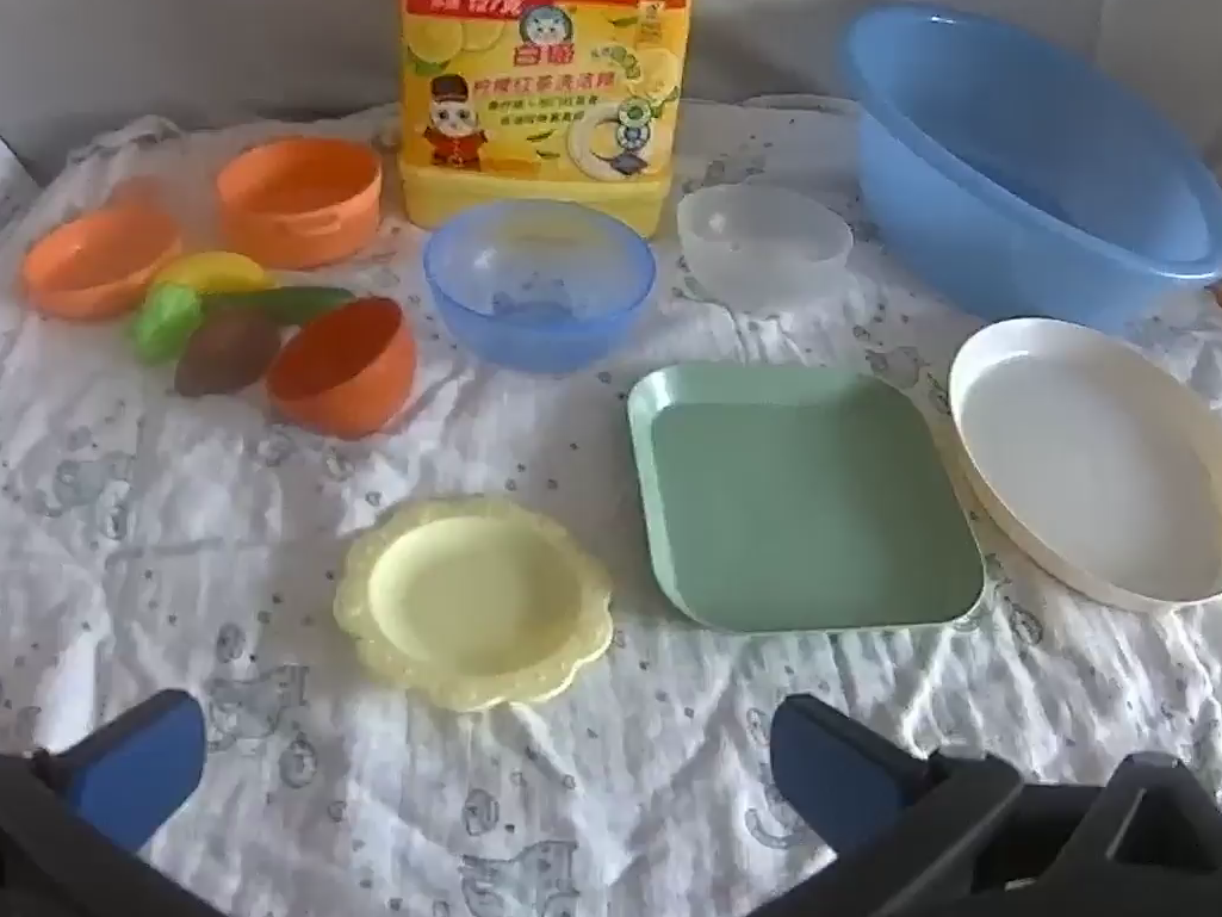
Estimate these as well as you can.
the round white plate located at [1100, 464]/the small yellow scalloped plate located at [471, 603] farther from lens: the round white plate
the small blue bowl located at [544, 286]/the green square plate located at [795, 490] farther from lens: the small blue bowl
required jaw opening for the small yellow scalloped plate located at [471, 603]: 10 cm
